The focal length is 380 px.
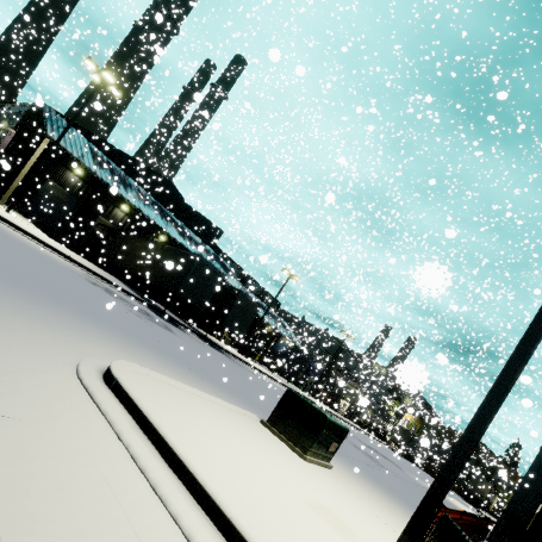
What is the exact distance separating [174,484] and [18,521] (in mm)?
1786

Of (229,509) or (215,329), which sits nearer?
(229,509)

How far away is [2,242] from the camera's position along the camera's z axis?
12085mm

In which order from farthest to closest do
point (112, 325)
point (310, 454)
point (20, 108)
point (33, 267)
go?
1. point (20, 108)
2. point (33, 267)
3. point (112, 325)
4. point (310, 454)

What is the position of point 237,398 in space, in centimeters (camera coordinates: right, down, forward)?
(-113, 427, 1217)

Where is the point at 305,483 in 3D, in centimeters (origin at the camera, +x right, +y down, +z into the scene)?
(58, 367, 625)

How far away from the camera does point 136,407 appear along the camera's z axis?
15.3 ft

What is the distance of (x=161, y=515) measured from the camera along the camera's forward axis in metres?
3.12

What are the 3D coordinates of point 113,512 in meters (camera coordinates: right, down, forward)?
(-1.25, 1.92, 2.74)

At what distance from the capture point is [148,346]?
35.8 feet

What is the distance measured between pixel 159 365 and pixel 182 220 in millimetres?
32315

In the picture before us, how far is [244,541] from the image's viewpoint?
3160mm

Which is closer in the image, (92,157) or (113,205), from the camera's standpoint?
(92,157)

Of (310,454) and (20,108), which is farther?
(20,108)

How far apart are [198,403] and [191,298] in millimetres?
17379

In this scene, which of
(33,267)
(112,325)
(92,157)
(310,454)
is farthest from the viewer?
(92,157)

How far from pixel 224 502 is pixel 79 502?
141cm

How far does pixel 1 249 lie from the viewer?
1070 cm

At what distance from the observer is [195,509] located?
11.3 feet

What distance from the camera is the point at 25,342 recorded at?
4.99 meters

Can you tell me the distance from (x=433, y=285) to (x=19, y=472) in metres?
3.01

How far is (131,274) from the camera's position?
2914 centimetres

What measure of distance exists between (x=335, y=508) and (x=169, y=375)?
4756 millimetres
